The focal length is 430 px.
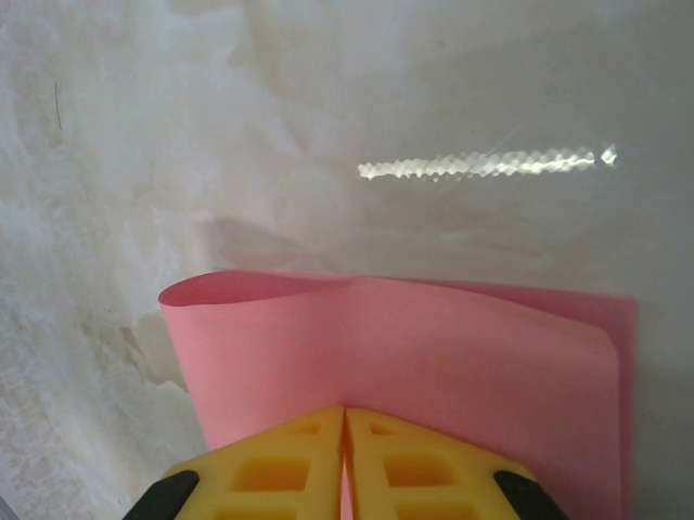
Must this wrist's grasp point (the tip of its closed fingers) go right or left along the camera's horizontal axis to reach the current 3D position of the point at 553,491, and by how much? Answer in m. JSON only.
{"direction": "right", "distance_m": 0.032}

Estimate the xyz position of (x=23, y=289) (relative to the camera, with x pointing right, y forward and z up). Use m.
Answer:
(-0.158, 0.206, -0.012)

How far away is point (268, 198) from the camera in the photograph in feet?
0.29

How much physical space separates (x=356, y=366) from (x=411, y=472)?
0.071 ft

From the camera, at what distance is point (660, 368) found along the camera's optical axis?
5.5 centimetres

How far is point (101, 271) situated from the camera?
0.15 metres

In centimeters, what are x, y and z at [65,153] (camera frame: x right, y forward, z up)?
(-9.1, 13.7, 3.6)

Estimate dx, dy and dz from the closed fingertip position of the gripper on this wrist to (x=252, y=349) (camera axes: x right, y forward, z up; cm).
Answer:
(-2.2, 0.4, 1.6)

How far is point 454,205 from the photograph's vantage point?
0.213 feet

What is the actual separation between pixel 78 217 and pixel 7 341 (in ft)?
0.56

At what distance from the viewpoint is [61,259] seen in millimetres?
165

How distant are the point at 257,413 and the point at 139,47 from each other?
0.302 feet

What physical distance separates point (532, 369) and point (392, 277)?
0.03 metres

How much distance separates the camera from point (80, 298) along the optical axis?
16.5 cm

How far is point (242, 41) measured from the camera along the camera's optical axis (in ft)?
0.26

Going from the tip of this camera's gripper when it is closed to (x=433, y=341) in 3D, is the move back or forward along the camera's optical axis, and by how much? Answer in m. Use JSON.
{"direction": "back", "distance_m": 0.021}

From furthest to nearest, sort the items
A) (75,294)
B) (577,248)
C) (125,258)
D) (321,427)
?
(75,294), (125,258), (321,427), (577,248)

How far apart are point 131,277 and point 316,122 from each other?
9.1 cm

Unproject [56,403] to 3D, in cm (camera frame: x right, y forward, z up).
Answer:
(-15.8, 22.9, -7.5)

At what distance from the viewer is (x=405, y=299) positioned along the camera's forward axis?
74 mm

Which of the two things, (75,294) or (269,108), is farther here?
(75,294)

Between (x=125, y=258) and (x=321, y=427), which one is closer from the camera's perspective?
(x=321, y=427)

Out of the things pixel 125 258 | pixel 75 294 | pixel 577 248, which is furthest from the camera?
pixel 75 294

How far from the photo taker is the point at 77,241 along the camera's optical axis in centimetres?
15.1

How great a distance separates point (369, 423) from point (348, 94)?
2.32 inches

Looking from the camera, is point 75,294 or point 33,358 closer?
point 75,294

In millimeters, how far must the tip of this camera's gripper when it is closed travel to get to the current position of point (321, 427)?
16
